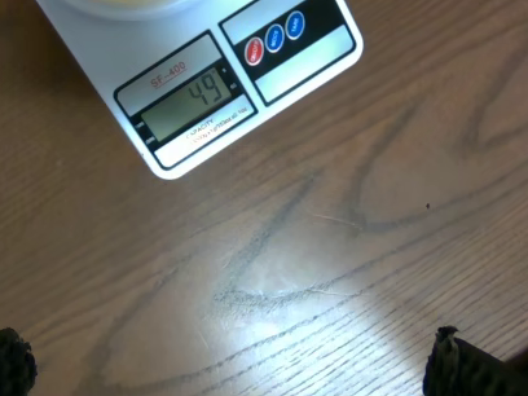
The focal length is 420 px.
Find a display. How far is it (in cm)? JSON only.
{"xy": [197, 97], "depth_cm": 24.9}
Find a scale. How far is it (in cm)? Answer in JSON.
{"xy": [197, 71], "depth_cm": 24.4}
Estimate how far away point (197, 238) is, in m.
0.275
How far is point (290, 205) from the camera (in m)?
0.278
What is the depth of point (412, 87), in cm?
27.5
